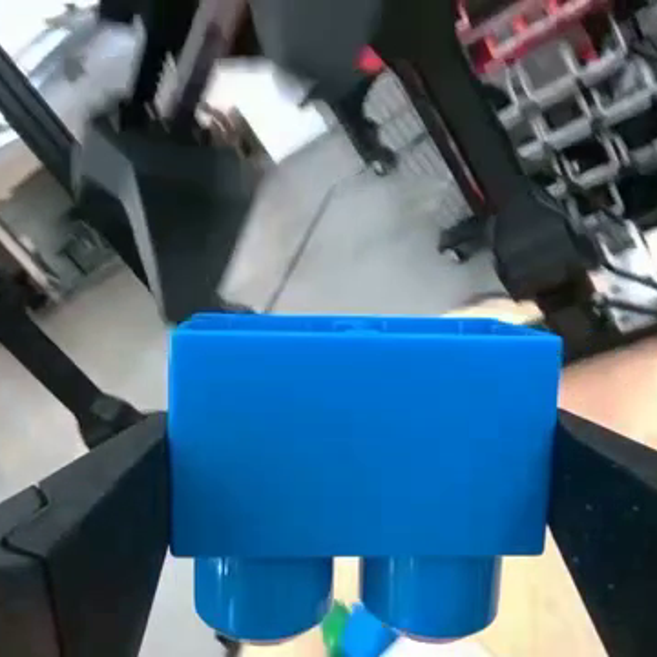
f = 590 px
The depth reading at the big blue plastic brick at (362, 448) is 9 centimetres.
